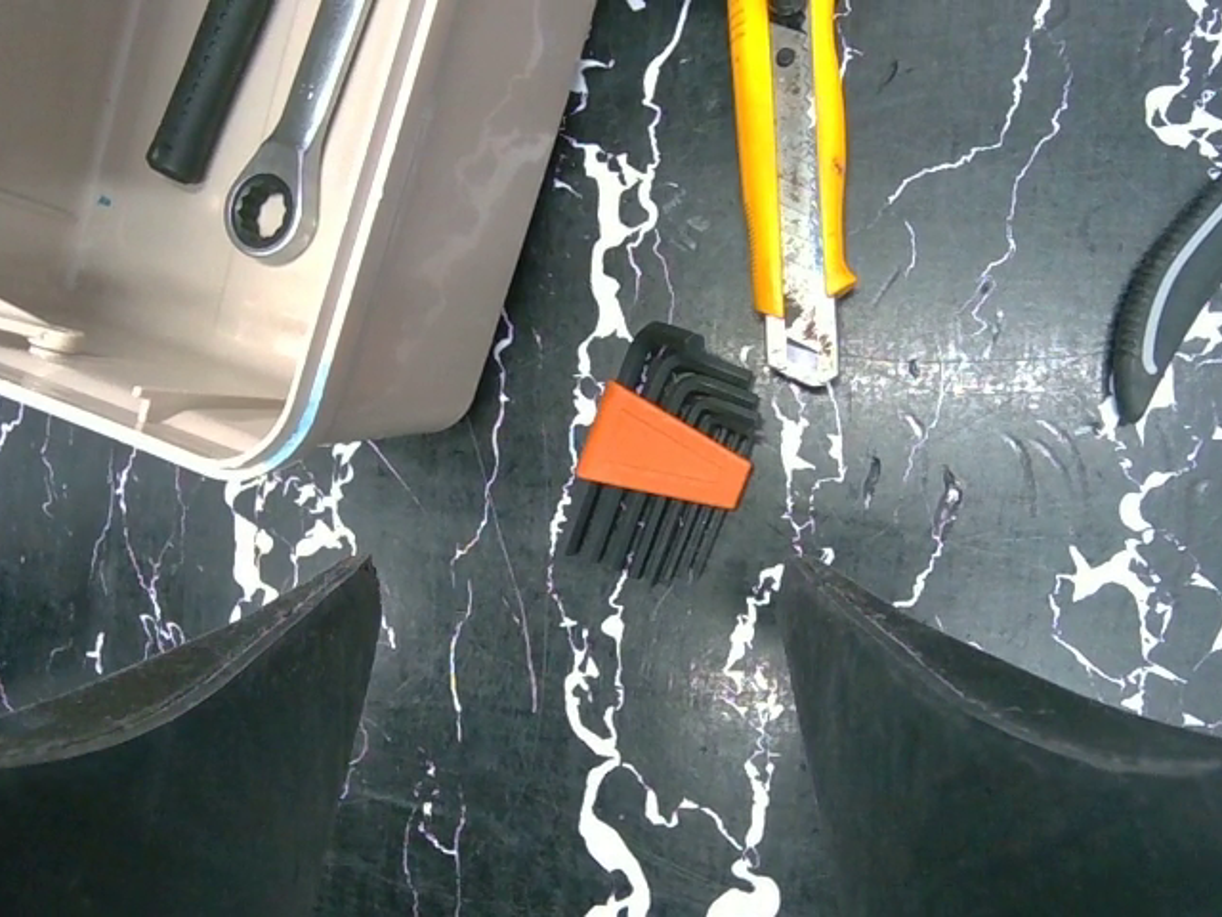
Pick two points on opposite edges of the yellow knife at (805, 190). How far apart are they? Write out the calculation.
Actual span ≈ 2.7 cm
Opposite edges: (744, 196), (843, 187)
Span in pixels = √((843 − 744)² + (196 − 187)²) = 99 px
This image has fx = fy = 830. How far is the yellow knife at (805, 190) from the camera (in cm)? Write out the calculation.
Depth = focal length × actual span ÷ span in pixels = 830 × 2.7 ÷ 99 = 22.6 cm
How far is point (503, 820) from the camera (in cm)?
27.4
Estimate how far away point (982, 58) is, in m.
0.231
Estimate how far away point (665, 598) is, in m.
0.258
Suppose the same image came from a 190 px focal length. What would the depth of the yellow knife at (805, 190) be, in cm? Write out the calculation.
Depth = focal length × actual span ÷ span in pixels = 190 × 2.7 ÷ 99 = 5.2 cm
